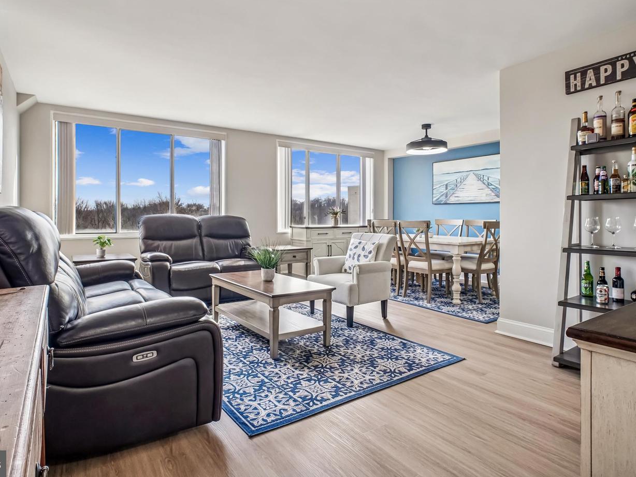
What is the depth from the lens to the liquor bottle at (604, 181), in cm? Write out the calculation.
Edge pixels: (603, 165), (603, 194)
True size across the view ≈ 20.5 cm
Size in pixels = 194 − 165 = 29 px
Focal length ≈ 330 px
Distance from the camera = focal length × true size ÷ size in pixels = 330 × 20.5 ÷ 29 = 233.3 cm
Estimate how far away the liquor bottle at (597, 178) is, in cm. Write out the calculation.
Edge pixels: (597, 166), (595, 194)
True size across the view ≈ 19.9 cm
Size in pixels = √((597 − 595)² + (194 − 166)²) = 28 px
Distance from the camera = focal length × true size ÷ size in pixels = 330 × 19.9 ÷ 28 = 234.5 cm
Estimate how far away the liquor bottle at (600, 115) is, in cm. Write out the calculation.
Edge pixels: (600, 95), (599, 140)
True size across the view ≈ 32.2 cm
Size in pixels = √((600 − 599)² + (140 − 95)²) = 45 px
Distance from the camera = focal length × true size ÷ size in pixels = 330 × 32.2 ÷ 45 = 236.1 cm
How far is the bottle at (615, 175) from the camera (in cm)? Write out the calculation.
Edge pixels: (616, 161), (614, 193)
True size across the view ≈ 22.2 cm
Size in pixels = √((616 − 614)² + (193 − 161)²) = 32 px
Distance from the camera = focal length × true size ÷ size in pixels = 330 × 22.2 ÷ 32 = 228.9 cm
